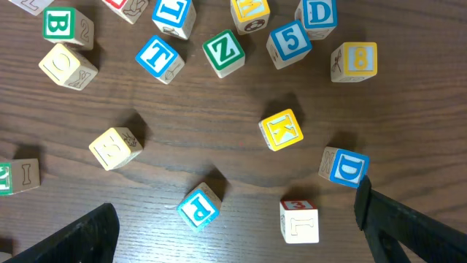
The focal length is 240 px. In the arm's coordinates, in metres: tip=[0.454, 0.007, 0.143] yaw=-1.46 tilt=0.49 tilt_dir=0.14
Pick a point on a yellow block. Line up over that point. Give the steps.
Yellow block: at (279, 127)
Where the gripper would land: (233, 172)
Error right in the image ≈ 0.042 m
Error up in the image ≈ 0.046 m
Image right, in the arm's axes = (cos(yaw), sin(yaw)) = (cos(-1.46), sin(-1.46)) = (0.111, -0.994)
Image up, in the arm's axes = (-sin(yaw), cos(yaw)) = (0.994, 0.111)
Move = error right × image right + error up × image up = 0.042 × (0.111, -0.994) + 0.046 × (0.994, 0.111) = (0.050, -0.037) m
Goal = tip + move = (0.454, 0.007) + (0.050, -0.037) = (0.504, -0.030) m
Distance to move = √(0.050² + (-0.037)²) = 0.062 m
Lined up to begin with (within 0.02 m)? 0.062 ≥ 0.02, so no
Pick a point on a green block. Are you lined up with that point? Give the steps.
Green block: at (59, 15)
Where the gripper would land: (233, 172)
Error right in the image ≈ -0.163 m
Error up in the image ≈ 0.148 m
Image right, in the arm's axes = (cos(yaw), sin(yaw)) = (cos(-1.46), sin(-1.46)) = (0.111, -0.994)
Image up, in the arm's axes = (-sin(yaw), cos(yaw)) = (0.994, 0.111)
Move = error right × image right + error up × image up = -0.163 × (0.111, -0.994) + 0.148 × (0.994, 0.111) = (0.129, 0.178) m
Goal = tip + move = (0.454, 0.007) + (0.129, 0.178) = (0.583, 0.185) m
Distance to move = √(0.129² + 0.178²) = 0.220 m
Lined up (within 0.02 m)? 0.220 ≥ 0.02, so no
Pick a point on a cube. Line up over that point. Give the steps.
Cube: at (289, 47)
Where the gripper would land: (233, 172)
Error right in the image ≈ 0.050 m
Error up in the image ≈ 0.118 m
Image right, in the arm's axes = (cos(yaw), sin(yaw)) = (cos(-1.46), sin(-1.46)) = (0.111, -0.994)
Image up, in the arm's axes = (-sin(yaw), cos(yaw)) = (0.994, 0.111)
Move = error right × image right + error up × image up = 0.050 × (0.111, -0.994) + 0.118 × (0.994, 0.111) = (0.123, -0.037) m
Goal = tip + move = (0.454, 0.007) + (0.123, -0.037) = (0.577, -0.030) m
Distance to move = √(0.123² + (-0.037)²) = 0.128 m
Lined up to begin with (within 0.02 m)? 0.128 ≥ 0.02, so no
